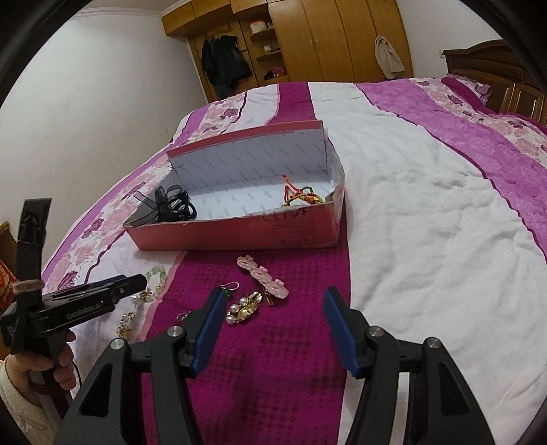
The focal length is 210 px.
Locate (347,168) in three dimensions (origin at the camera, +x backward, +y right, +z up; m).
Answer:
(-0.286, 0.110, 0.103)

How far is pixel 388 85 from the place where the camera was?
0.808 meters

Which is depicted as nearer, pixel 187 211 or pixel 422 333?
pixel 422 333

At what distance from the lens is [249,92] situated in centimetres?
105.8

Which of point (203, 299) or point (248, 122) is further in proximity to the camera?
point (248, 122)

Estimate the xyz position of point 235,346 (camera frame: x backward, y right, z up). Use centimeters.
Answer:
(-13.6, -2.8, -7.9)

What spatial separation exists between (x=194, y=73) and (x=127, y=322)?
3.500m

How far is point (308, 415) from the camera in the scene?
3.51 inches

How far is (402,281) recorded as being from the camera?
5.53 inches

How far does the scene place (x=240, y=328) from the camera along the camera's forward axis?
14.7cm

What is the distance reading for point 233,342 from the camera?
0.139 m

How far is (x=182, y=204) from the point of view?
10.37 inches

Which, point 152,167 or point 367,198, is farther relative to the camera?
point 152,167

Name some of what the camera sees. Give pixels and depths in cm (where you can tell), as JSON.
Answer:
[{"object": "wardrobe", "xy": [308, 41]}, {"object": "wooden headboard", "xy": [496, 68]}, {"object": "gold pearl brooch", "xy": [244, 306], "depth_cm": 16.0}, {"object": "pink hair clip", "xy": [263, 277], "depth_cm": 17.1}, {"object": "red box", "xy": [239, 236], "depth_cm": 19.8}]

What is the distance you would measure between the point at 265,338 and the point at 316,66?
2.673 m

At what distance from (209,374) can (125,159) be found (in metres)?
2.073

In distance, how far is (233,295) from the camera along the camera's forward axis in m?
0.172

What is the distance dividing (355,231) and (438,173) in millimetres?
191
